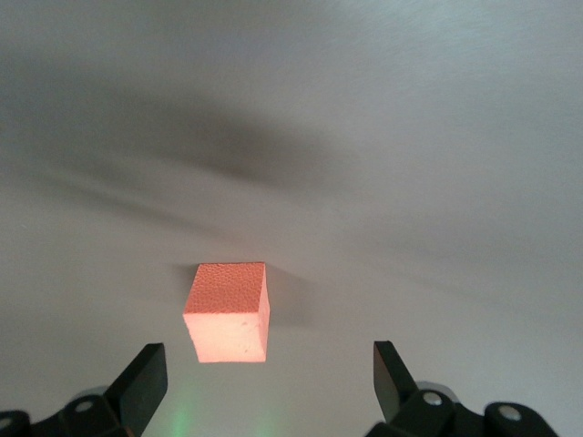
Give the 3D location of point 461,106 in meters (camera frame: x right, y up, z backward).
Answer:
(0.108, 0.074, -0.226)

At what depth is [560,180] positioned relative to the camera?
0.251m

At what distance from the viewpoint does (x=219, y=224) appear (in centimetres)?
28.9

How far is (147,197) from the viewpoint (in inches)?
10.94

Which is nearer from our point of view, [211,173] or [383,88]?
[383,88]

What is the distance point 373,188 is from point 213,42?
14.5cm

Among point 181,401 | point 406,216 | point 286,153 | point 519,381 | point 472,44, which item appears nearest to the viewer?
point 472,44

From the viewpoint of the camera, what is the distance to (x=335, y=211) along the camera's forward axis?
0.906ft

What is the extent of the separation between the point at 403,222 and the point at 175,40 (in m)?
0.204

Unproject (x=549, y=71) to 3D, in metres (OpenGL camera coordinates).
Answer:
(0.156, 0.090, -0.212)

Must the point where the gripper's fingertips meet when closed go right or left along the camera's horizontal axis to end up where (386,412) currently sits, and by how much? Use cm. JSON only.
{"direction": "right", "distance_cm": 4.5}

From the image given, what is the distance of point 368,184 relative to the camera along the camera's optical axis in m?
0.261

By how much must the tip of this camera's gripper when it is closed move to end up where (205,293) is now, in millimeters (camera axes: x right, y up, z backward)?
(-60, 1, -119)

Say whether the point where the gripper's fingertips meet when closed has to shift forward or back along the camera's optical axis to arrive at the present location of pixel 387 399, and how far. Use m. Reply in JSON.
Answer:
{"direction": "back", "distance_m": 0.037}

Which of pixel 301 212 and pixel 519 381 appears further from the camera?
pixel 519 381

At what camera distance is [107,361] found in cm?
40.6

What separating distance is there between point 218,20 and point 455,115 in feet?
0.526

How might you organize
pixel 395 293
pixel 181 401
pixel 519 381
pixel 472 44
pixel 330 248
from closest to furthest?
1. pixel 472 44
2. pixel 330 248
3. pixel 395 293
4. pixel 519 381
5. pixel 181 401

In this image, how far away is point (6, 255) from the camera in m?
0.320

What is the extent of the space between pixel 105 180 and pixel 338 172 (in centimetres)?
17.9

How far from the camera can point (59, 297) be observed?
0.348 metres

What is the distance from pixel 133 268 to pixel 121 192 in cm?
8.0

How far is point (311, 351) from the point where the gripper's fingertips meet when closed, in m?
0.228

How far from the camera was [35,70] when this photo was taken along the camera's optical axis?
0.228 metres

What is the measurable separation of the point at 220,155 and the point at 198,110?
0.034m

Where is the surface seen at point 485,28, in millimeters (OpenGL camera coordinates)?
(110, 111, -202)

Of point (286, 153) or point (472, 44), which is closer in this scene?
point (472, 44)
